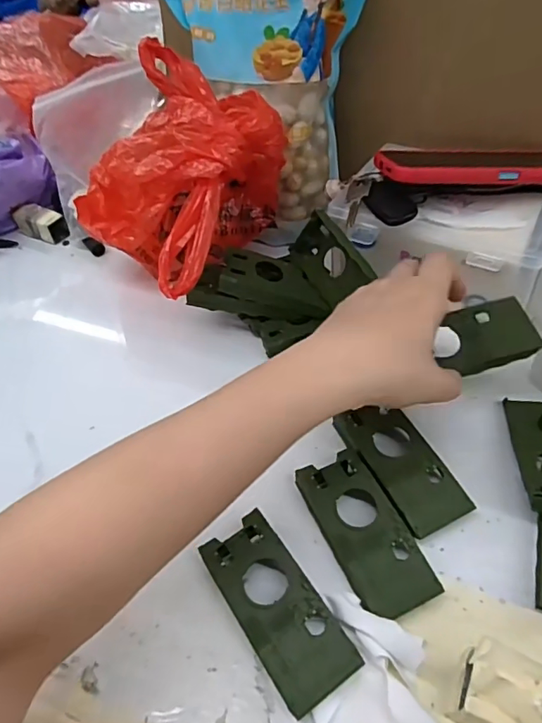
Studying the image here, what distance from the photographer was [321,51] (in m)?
0.422

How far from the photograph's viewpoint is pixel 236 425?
277 mm

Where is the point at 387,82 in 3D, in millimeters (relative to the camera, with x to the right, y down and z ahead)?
(110, -264, 483)

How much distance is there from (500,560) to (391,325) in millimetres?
167

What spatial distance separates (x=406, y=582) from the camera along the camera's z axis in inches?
11.75

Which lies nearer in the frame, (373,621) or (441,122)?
(373,621)

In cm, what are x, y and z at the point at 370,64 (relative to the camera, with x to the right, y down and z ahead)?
(9.3, -27.8, 47.8)

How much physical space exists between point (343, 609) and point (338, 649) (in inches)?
0.85

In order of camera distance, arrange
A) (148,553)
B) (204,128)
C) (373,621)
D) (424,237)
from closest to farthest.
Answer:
1. (148,553)
2. (373,621)
3. (204,128)
4. (424,237)

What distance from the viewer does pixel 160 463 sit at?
0.263 meters

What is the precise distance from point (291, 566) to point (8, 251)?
495mm

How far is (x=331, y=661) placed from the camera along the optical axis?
0.904 feet

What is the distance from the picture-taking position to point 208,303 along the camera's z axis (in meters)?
0.442

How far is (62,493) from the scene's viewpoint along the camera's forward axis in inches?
9.49

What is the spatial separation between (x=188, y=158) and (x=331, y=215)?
0.133 metres

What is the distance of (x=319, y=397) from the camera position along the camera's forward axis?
279mm

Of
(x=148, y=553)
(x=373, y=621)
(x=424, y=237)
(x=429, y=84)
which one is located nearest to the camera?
(x=148, y=553)

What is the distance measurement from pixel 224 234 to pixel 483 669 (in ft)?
1.259

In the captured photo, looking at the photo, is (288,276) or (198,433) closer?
(198,433)

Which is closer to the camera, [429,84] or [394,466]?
[394,466]

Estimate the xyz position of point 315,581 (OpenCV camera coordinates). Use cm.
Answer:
(2.7, 13.4, 31.2)

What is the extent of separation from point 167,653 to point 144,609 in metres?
0.030

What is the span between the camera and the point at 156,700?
28.0 cm
